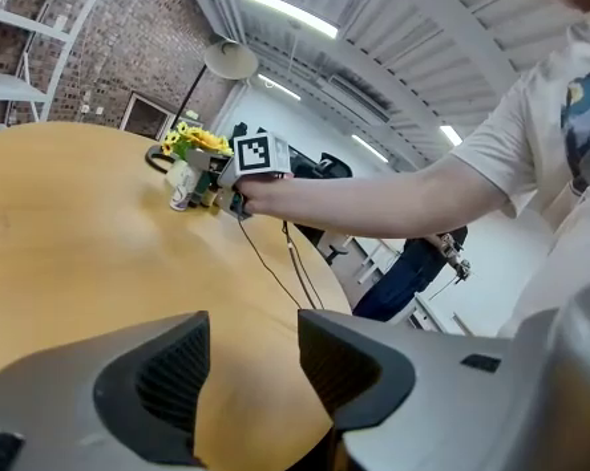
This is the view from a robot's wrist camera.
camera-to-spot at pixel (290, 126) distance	486cm.
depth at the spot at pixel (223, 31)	249cm.
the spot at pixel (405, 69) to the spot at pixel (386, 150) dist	298cm.
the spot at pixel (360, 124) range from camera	468cm.
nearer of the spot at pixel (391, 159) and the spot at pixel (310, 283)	The spot at pixel (310, 283).
